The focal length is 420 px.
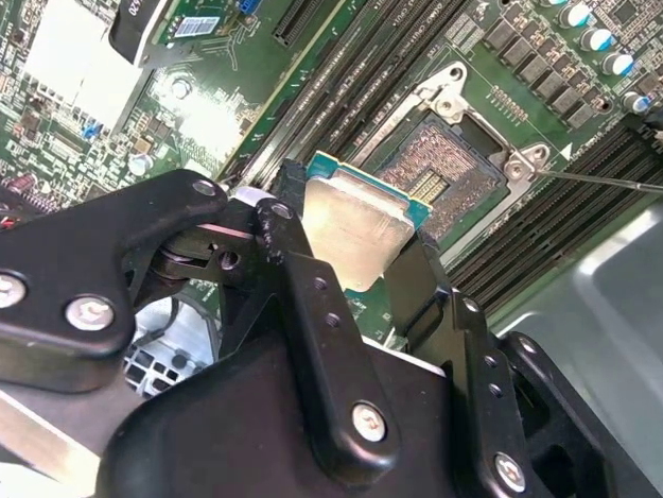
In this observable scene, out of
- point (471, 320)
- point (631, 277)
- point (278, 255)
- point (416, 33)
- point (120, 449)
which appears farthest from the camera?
point (631, 277)

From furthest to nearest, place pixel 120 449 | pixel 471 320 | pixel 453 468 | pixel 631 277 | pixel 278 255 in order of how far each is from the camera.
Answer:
pixel 631 277
pixel 471 320
pixel 278 255
pixel 453 468
pixel 120 449

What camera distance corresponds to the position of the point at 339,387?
0.065 meters

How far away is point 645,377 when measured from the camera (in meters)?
0.168

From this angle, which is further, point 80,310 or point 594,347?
point 594,347

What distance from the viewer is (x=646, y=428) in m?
0.157

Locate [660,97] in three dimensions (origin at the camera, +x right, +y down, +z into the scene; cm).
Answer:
(14.5, -6.7, 18.4)

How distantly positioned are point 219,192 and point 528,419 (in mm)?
95

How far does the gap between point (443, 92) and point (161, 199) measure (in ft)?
0.454

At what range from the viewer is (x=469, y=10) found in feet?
0.562

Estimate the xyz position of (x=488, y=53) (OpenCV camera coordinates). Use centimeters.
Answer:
(6.7, -8.4, 17.9)

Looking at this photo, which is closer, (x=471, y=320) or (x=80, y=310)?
(x=80, y=310)

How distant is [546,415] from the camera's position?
100 mm

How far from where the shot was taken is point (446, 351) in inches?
4.05

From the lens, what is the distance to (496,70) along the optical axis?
0.182 meters

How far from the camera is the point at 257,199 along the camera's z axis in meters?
0.120

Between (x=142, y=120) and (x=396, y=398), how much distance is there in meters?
0.183

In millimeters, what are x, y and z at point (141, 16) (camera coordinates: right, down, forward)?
(-54, -66, 117)

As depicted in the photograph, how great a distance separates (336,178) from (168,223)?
6.5 centimetres

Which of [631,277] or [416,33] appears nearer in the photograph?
[416,33]

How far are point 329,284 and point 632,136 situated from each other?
0.183m

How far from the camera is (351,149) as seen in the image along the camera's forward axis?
202mm
